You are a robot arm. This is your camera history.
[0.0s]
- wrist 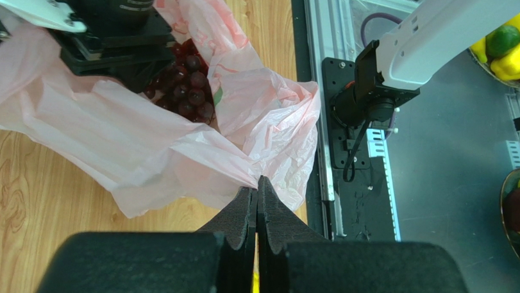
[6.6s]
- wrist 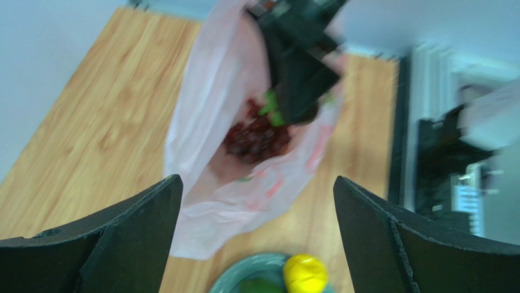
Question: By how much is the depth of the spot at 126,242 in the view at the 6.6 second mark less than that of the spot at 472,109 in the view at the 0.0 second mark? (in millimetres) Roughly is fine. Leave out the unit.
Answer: 508

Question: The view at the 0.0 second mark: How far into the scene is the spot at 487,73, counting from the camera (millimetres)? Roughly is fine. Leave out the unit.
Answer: 642

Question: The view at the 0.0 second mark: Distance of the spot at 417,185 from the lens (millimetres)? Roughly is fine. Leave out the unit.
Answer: 494

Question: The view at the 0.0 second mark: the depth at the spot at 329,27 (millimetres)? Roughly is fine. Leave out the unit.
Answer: 524

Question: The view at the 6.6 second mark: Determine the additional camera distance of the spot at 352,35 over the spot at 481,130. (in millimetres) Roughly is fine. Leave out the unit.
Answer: 321

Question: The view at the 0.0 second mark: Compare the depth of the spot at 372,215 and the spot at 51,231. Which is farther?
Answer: spot at 372,215

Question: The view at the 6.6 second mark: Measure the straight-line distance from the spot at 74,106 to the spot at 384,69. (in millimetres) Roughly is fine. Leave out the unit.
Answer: 674

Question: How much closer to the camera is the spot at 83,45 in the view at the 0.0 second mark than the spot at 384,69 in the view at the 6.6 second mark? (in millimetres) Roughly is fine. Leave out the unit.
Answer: 420

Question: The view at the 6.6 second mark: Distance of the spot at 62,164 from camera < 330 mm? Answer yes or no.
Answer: No

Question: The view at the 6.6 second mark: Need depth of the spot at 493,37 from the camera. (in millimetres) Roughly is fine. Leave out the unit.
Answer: 605

